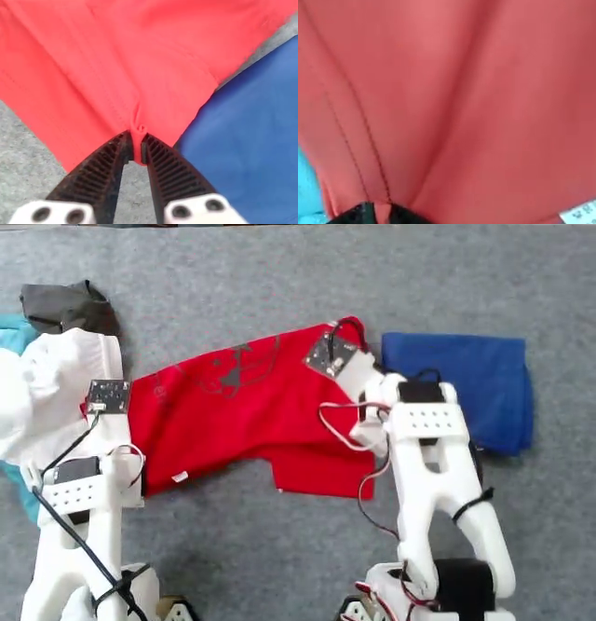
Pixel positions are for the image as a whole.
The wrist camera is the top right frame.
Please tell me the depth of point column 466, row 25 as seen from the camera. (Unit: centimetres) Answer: 12.3 cm.
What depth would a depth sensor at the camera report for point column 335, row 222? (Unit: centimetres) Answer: 11.0 cm.
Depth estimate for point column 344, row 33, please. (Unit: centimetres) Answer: 12.1 cm.
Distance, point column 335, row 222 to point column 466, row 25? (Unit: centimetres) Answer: 6.9 cm.
